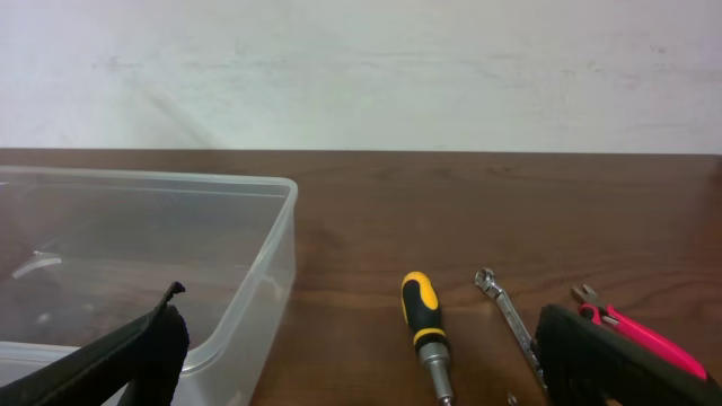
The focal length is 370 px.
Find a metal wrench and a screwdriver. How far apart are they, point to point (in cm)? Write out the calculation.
Metal wrench: at (485, 281), depth ≈ 33.9 cm
Screwdriver: at (420, 300), depth ≈ 28.9 cm
Offset across the image ≈ 6.9 cm
Depth offset = 33.9 - 28.9 = 5.0 cm
Straight-line distance = sqrt(offset across the image^2 + depth offset^2) = sqrt(6.9^2 + 5.0^2) = 8.5 cm
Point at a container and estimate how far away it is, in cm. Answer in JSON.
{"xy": [111, 232], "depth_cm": 33.5}
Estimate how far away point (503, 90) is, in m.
0.556
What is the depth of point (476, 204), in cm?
46.6
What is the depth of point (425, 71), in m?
0.548
